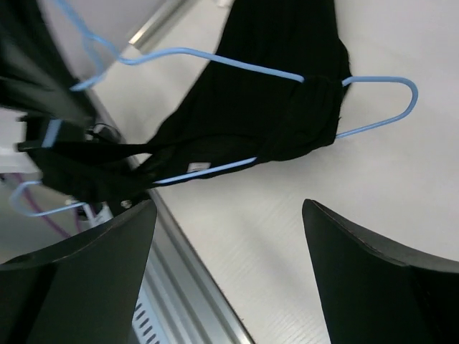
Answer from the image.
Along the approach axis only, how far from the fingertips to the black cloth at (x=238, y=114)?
about 0.227 m
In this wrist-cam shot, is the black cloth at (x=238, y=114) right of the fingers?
yep
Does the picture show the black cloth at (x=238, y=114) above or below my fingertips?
above
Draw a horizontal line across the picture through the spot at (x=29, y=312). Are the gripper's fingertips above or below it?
above
